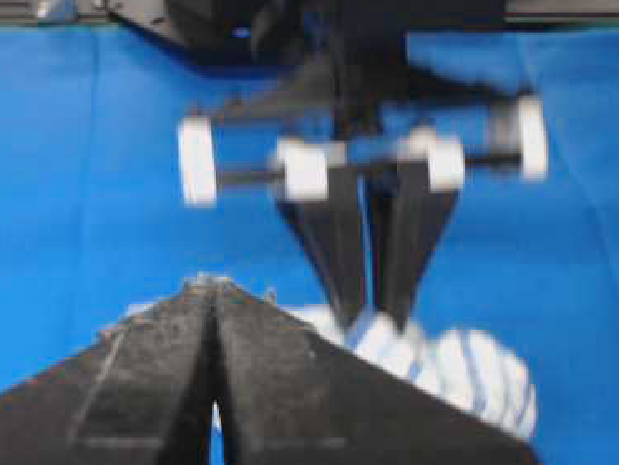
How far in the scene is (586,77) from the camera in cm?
74.9

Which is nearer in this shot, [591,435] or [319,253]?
[319,253]

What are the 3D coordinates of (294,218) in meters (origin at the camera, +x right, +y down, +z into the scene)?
(-0.006, -0.005, 0.419)

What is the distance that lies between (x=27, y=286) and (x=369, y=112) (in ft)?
0.749

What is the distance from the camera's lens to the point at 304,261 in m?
0.578

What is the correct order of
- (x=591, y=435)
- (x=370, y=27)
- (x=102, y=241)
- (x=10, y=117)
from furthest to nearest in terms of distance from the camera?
1. (x=10, y=117)
2. (x=102, y=241)
3. (x=591, y=435)
4. (x=370, y=27)

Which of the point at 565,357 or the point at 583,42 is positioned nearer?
the point at 565,357

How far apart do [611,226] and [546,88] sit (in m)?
0.150

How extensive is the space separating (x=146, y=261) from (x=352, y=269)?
0.188 m

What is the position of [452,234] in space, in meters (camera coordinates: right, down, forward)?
(0.078, 0.002, 0.603)

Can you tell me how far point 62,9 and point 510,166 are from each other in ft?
1.499

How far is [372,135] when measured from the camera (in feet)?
1.370

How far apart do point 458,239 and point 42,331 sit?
231 mm

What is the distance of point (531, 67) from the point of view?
2.490 feet

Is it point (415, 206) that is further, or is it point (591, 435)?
point (591, 435)

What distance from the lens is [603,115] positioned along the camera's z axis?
71.2cm

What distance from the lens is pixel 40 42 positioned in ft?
2.502

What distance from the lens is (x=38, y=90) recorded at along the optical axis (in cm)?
70.8

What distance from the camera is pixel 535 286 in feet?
1.873

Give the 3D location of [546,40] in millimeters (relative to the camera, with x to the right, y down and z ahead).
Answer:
(168, -136, 789)

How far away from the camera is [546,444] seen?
484 millimetres

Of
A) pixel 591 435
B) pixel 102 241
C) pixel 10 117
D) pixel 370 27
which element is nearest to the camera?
pixel 370 27

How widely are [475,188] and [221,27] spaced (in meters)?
0.224
